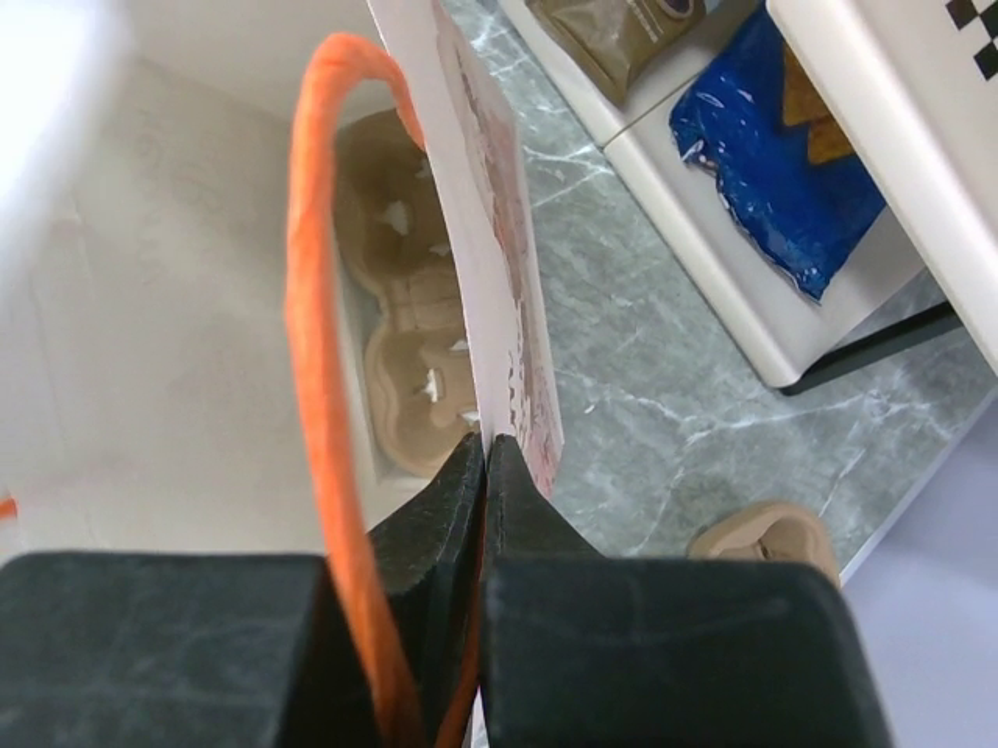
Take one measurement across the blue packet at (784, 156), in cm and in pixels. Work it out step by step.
Real size ≈ 16.2 cm
Endpoints: (709, 68), (857, 242)
Apparent size = √((857 − 709)² + (242 − 68)²) = 228 px
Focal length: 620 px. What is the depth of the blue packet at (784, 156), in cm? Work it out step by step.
Distance = focal length × real size / apparent size = 620 × 16.2 / 228 = 44.1 cm
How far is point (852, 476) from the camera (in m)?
0.52
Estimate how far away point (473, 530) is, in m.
0.10
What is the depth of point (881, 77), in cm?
24.5
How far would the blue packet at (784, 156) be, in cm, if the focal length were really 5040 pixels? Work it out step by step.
Distance = focal length × real size / apparent size = 5040 × 16.2 / 228 = 358.1 cm
